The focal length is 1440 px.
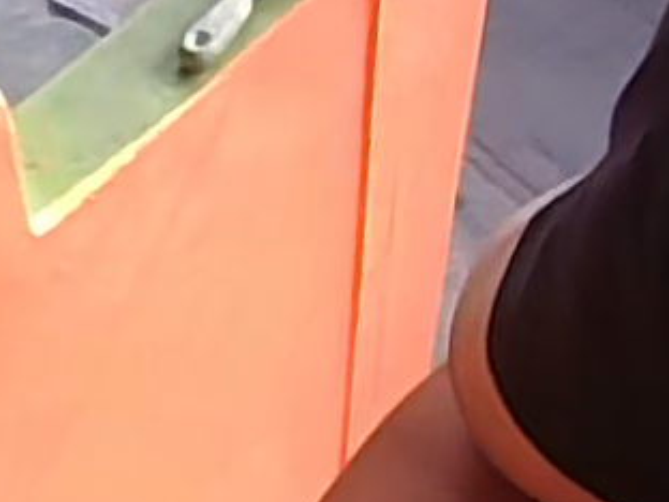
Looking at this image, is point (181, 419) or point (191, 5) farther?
point (181, 419)

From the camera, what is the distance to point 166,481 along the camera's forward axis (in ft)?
4.159

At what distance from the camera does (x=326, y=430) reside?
1385 millimetres

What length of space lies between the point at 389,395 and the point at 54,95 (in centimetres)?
61.1

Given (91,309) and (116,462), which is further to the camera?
(116,462)

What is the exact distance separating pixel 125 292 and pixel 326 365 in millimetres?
291

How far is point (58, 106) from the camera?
1.029 meters

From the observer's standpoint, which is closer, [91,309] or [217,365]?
[91,309]

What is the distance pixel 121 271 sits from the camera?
1.070 meters

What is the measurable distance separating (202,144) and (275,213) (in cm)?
13.6

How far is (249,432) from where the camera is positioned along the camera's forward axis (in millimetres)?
1308

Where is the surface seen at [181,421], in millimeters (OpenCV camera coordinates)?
(-132, 147, 1238)

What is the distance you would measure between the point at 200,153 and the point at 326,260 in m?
0.221

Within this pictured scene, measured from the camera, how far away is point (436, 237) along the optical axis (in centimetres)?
151.4

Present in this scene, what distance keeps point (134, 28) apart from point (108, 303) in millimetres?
205

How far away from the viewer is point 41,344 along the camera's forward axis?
3.467ft

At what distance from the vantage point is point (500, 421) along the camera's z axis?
1.049ft

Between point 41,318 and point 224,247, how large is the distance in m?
0.185

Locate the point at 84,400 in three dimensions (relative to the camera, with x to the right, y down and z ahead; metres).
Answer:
(-0.198, 0.118, 1.140)

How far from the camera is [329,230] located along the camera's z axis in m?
1.245

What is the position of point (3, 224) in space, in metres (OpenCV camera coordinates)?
(-0.217, -0.017, 0.944)
